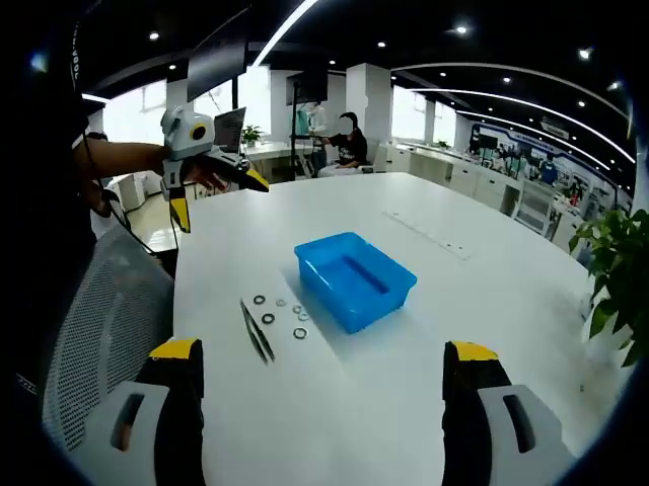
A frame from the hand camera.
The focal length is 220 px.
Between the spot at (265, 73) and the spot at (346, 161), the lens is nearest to the spot at (346, 161).
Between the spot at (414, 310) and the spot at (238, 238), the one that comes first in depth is the spot at (414, 310).
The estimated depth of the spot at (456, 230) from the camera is 21.5 in.
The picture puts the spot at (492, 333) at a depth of 9.6 in.
